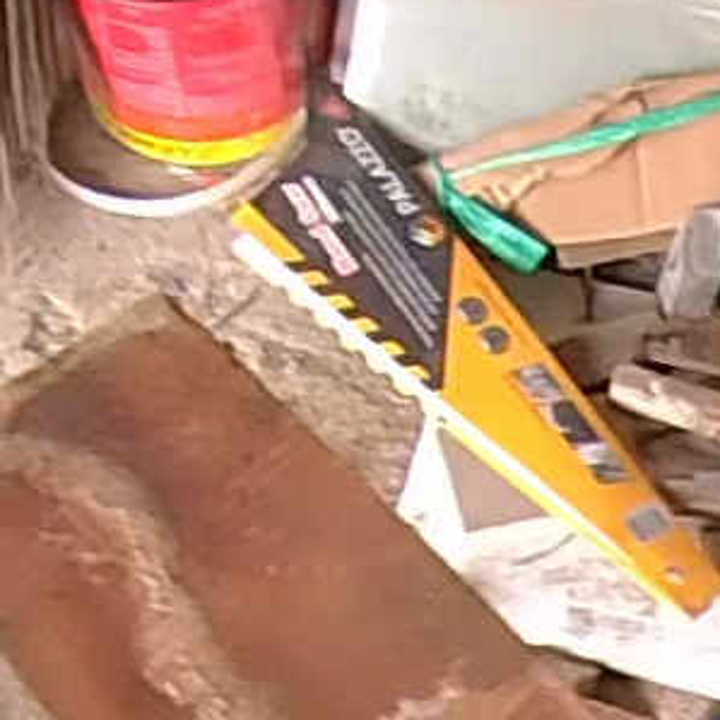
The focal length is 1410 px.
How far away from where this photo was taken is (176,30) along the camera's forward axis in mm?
731

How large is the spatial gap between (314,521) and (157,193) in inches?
15.80

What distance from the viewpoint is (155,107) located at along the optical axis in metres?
0.79

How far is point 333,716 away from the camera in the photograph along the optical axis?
1.363 feet

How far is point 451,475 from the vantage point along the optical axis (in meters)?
0.69

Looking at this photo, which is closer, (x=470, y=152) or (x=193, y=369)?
(x=193, y=369)

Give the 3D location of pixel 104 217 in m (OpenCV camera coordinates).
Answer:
(-0.143, -0.080, 0.803)

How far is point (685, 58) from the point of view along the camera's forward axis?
742mm

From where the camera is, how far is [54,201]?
0.81 metres

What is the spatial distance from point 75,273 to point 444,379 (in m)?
0.23

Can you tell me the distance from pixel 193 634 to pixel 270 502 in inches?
2.00

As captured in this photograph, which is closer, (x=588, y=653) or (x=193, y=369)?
(x=193, y=369)

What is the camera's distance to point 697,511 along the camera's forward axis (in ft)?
2.24

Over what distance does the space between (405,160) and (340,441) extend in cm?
16.5

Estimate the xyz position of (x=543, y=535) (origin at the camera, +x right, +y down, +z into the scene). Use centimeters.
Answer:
(8.9, 8.6, 68.2)

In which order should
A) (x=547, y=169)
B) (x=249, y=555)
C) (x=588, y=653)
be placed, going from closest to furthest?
(x=249, y=555)
(x=588, y=653)
(x=547, y=169)

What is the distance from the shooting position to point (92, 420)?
1.554ft

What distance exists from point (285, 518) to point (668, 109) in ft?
1.20

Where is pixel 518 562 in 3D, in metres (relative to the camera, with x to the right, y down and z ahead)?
(0.077, 0.098, 0.679)

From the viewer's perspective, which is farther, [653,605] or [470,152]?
[470,152]

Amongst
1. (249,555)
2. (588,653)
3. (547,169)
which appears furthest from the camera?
(547,169)

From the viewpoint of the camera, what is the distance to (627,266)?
2.520 feet

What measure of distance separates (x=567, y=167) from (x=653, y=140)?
0.05m
